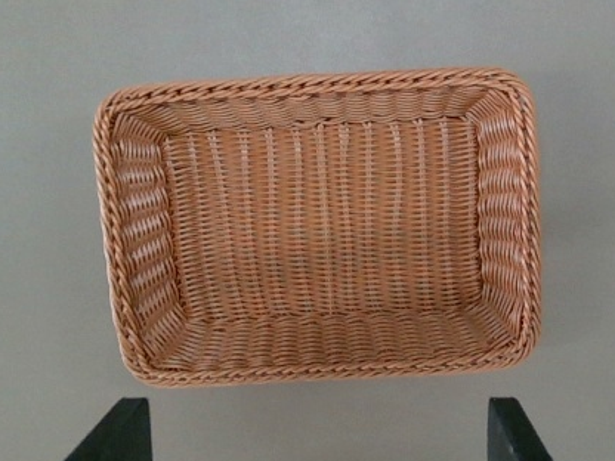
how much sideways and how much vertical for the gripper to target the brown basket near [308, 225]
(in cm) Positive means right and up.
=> (-3.3, 0.4)
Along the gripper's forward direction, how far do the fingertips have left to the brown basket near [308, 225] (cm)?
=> 34.6
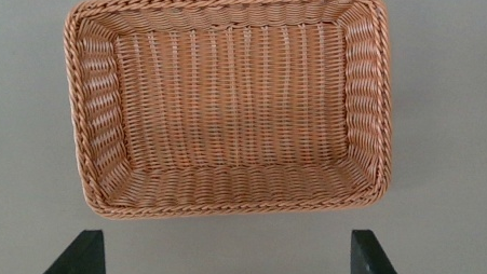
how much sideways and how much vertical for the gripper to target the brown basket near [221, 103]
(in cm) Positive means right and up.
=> (-3.0, 0.6)
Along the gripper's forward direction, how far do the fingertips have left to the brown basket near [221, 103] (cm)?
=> 34.5
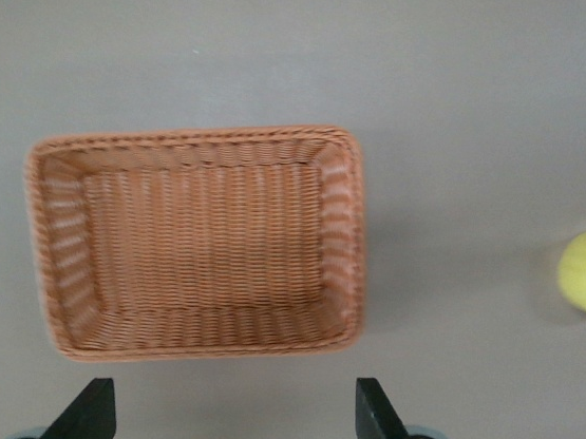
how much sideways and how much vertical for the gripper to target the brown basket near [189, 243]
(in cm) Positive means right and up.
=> (-7.6, 2.1)
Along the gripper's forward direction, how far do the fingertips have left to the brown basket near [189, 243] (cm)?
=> 32.4
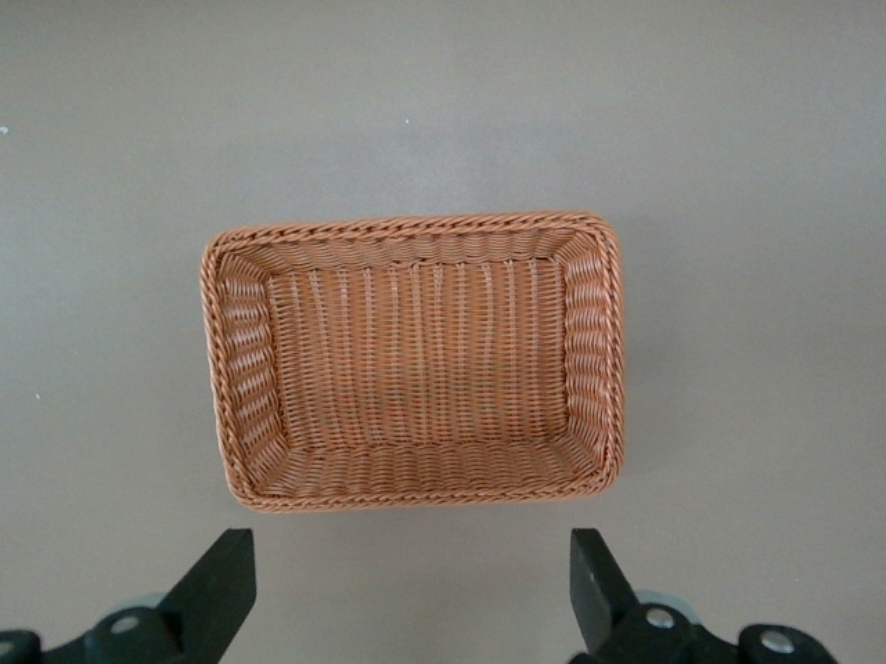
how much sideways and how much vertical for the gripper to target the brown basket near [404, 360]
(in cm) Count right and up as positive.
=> (-3.0, 1.2)
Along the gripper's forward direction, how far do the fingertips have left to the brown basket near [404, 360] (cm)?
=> 34.1
